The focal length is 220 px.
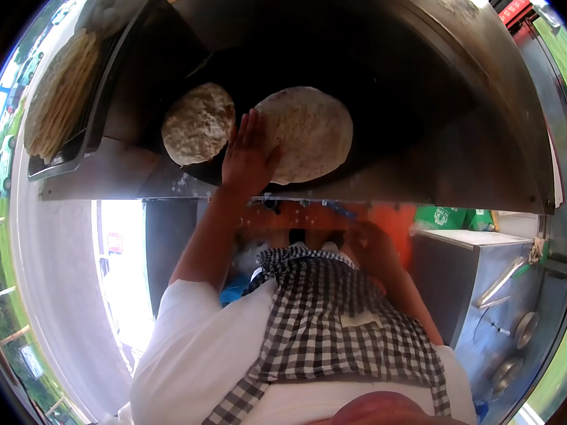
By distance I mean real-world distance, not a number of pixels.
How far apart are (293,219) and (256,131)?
85.0 cm

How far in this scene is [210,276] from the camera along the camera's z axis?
33.9cm

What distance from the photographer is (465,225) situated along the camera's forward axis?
1201mm

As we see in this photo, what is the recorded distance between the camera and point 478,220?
1061 mm

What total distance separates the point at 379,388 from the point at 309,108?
47.7cm

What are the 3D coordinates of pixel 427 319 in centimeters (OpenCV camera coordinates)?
(27.6, 20.3, 31.6)

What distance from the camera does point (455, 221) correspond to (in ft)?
4.150

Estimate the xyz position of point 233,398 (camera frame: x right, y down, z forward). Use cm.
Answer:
(-4.3, 14.8, 12.4)

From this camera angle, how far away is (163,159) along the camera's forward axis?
1.682 ft

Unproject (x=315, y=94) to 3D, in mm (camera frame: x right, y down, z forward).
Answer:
(66, -258, 421)

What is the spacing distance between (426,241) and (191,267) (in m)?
1.163

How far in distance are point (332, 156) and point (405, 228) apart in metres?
1.229

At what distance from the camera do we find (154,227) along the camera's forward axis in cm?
64.1

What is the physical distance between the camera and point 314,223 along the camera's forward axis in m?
1.189

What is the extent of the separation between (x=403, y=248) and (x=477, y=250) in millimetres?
884

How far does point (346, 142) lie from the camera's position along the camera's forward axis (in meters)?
0.420

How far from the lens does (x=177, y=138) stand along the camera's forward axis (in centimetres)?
46.6
